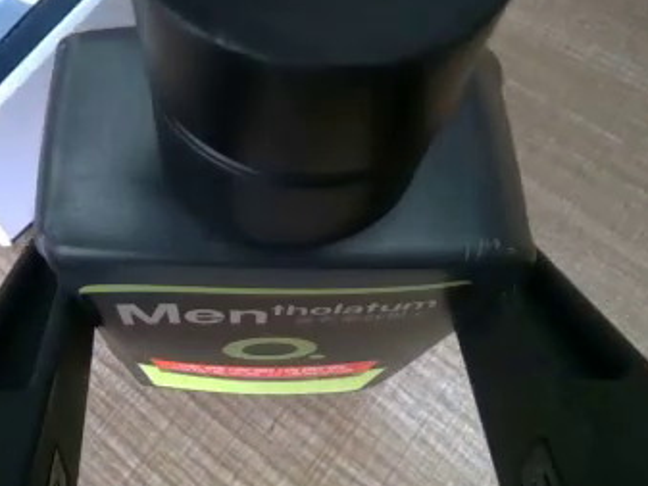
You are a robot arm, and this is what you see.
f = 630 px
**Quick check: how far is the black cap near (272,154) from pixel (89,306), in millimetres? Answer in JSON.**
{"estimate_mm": 46}

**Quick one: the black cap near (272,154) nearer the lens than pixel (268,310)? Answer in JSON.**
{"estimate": true}

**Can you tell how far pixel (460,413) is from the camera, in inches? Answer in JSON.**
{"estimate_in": 6.6}

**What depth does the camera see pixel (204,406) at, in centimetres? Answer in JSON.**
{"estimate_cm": 16.3}

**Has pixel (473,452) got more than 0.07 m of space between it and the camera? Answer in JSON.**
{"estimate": true}

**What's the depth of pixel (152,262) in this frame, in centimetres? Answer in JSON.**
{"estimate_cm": 7.7}

